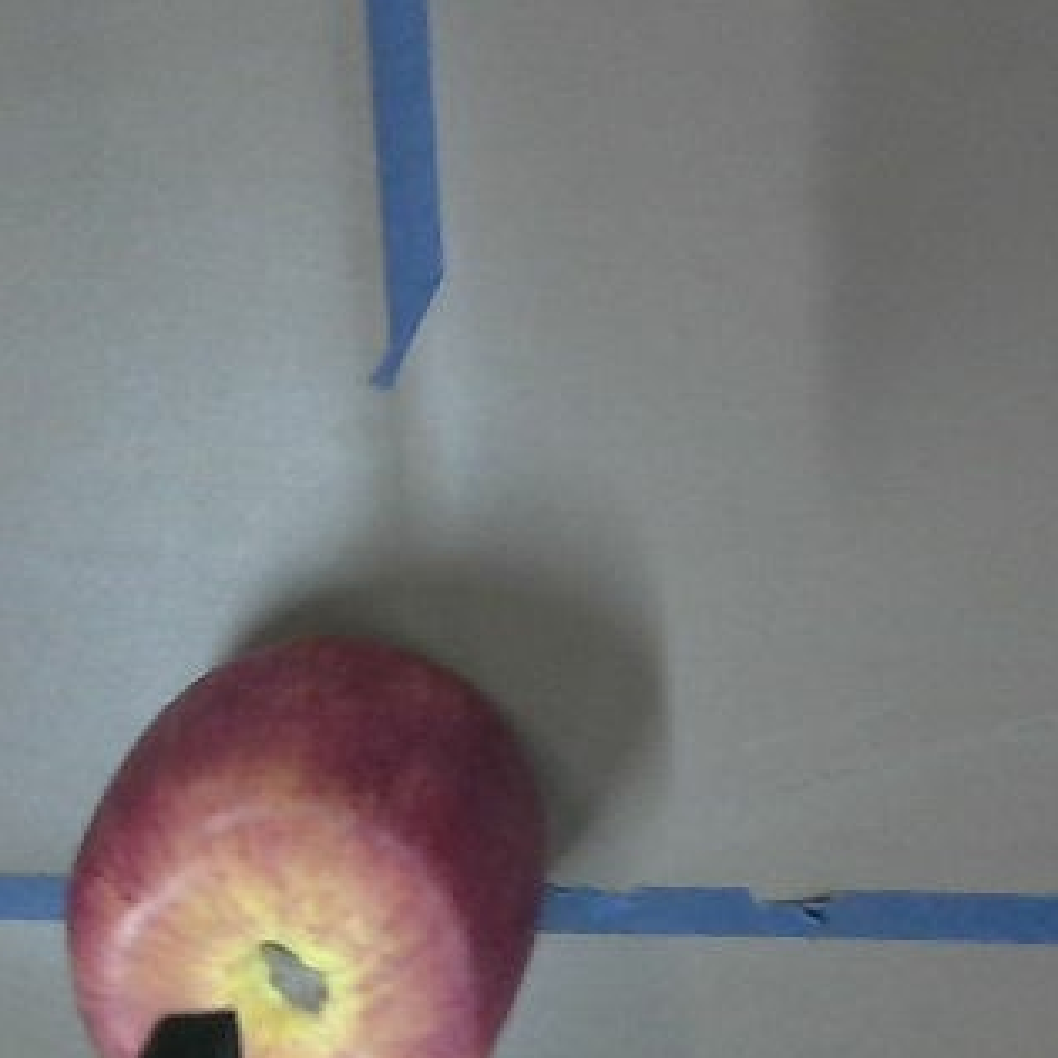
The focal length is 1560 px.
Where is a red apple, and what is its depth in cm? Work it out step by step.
Pixel: (314, 841)
Opposite edges: (110, 793), (512, 994)
Span in the image = sqrt((512 - 110)^2 + (994 - 793)^2) = 449 px
True span ≈ 6.8 cm
Distance from the camera = focal length * true span / span in the image = 1560 * 6.8 / 449 = 23.6 cm
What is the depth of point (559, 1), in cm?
24.5
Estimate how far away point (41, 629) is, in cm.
28.3
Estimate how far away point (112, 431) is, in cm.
27.2
